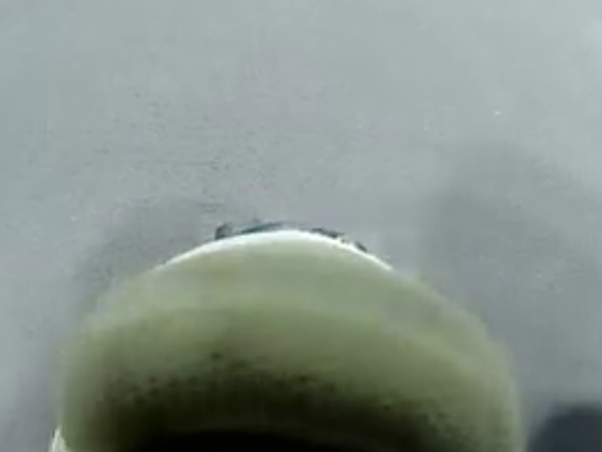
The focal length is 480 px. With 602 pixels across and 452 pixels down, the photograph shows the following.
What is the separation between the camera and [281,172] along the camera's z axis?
0.166m

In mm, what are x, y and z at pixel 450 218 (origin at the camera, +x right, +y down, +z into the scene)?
(54, -4, 170)

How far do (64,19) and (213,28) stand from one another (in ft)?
0.216

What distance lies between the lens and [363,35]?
0.639 feet

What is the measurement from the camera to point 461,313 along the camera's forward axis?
0.519 feet

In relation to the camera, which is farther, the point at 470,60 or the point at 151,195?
the point at 470,60

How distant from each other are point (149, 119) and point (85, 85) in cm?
3.2

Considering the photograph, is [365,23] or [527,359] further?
[365,23]

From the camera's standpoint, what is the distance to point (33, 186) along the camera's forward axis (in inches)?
5.95

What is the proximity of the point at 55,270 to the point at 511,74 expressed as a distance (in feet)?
0.676

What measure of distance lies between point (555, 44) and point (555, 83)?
3.0 centimetres

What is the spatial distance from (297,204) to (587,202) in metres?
0.129

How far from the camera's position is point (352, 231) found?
162mm

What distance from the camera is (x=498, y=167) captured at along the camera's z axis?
7.16 inches

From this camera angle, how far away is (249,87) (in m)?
0.176

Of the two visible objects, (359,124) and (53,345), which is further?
(359,124)

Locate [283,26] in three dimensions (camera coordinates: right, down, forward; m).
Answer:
(-0.005, -0.083, 0.190)

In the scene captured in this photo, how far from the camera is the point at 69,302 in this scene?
140mm

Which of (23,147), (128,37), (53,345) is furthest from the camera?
(128,37)

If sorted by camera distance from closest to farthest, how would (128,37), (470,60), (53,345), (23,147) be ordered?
(53,345), (23,147), (128,37), (470,60)

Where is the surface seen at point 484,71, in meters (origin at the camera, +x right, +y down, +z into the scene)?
(0.083, -0.070, 0.199)

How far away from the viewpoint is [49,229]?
0.147 metres

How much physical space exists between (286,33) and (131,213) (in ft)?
0.320
